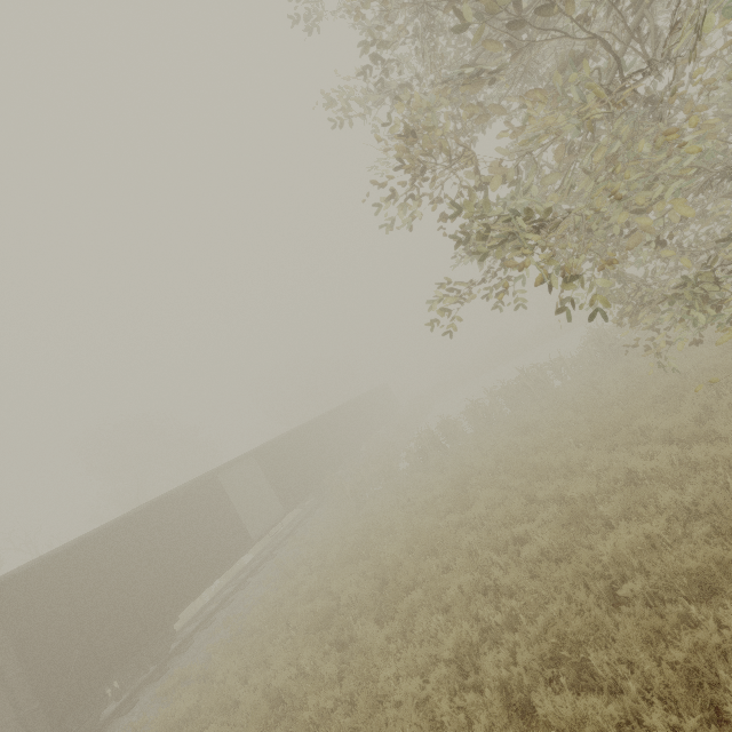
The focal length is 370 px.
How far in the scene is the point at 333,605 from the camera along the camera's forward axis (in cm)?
1014

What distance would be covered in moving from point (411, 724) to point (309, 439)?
64.6 feet

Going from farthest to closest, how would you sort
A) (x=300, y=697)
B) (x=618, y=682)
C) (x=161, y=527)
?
(x=161, y=527), (x=300, y=697), (x=618, y=682)

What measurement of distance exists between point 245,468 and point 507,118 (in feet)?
70.8

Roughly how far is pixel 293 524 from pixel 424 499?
11.6 meters

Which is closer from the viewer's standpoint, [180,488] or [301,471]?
[180,488]

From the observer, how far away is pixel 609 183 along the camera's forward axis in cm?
345

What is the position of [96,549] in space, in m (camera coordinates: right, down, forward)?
(-8.25, 5.62, 11.21)

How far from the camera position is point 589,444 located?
1024cm

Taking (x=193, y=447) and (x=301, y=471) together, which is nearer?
(x=301, y=471)

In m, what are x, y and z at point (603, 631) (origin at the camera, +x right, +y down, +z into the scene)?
(3.14, 3.52, 4.84)

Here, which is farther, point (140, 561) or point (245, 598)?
point (245, 598)

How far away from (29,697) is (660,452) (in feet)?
51.3

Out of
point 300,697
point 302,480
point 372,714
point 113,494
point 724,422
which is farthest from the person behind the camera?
point 113,494

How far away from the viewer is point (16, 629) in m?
8.98

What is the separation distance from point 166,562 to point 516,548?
1160cm

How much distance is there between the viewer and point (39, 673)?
890 cm

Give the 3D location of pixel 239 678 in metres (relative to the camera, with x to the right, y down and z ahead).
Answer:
(-3.21, 7.94, 9.29)

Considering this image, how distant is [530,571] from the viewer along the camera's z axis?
7.04 metres

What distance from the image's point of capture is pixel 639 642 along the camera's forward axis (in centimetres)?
427

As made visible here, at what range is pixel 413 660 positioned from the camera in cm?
614
